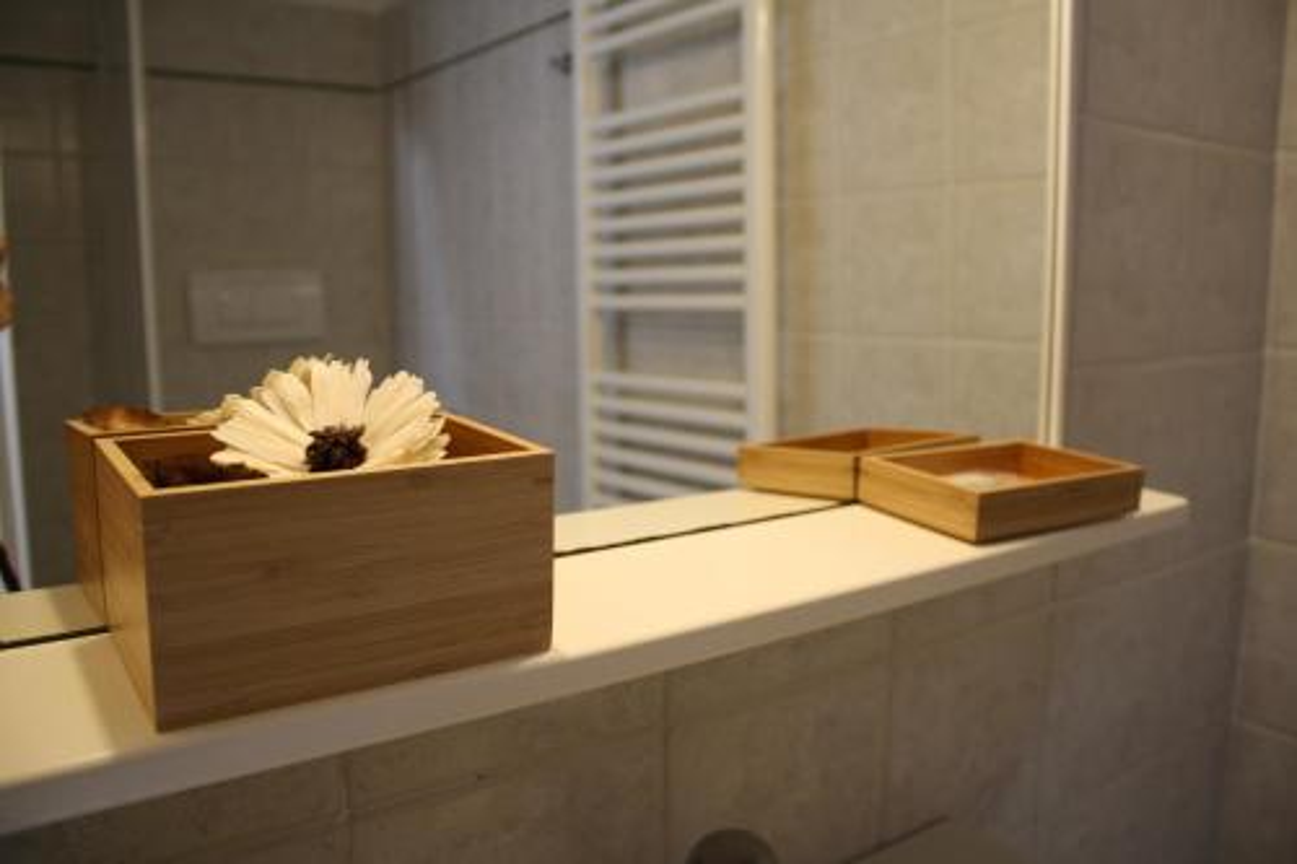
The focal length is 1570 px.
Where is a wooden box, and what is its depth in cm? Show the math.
Pixel: (320, 574)
Opposite edges: (107, 595), (548, 548)
Span in the image = sqrt((548 - 107)^2 + (595 - 548)^2) = 443 px
Real span ≈ 15.1 cm
Distance = focal length * real span / span in the image = 1570 * 15.1 / 443 = 53.5 cm
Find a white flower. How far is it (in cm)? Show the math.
Pixel: (330, 421)
Opposite edges: (195, 421), (444, 416)
Span in the image = sqrt((444 - 195)^2 + (421 - 416)^2) = 249 px
Real span ≈ 9.4 cm
Distance = focal length * real span / span in the image = 1570 * 9.4 / 249 = 59.3 cm
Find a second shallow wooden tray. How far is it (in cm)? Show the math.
Pixel: (999, 489)
Opposite edges: (859, 489), (1140, 489)
Span in the image = 1140 - 859 = 281 px
Real span ≈ 14.4 cm
Distance = focal length * real span / span in the image = 1570 * 14.4 / 281 = 80.5 cm
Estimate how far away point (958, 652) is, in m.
0.927
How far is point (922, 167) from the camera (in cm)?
93.9
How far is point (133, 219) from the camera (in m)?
0.668
